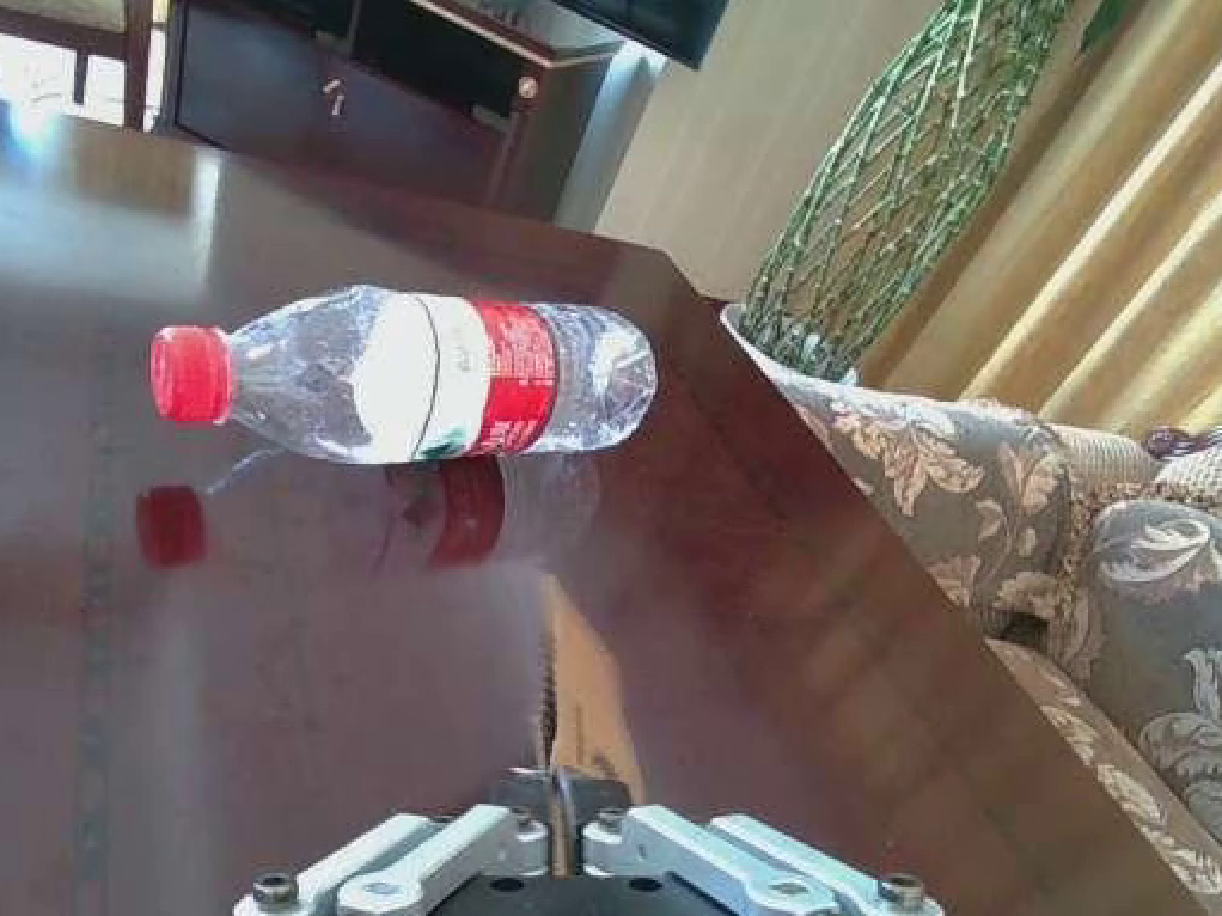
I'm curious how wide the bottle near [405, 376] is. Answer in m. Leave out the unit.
0.062
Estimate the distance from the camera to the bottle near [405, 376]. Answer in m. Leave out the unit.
0.335
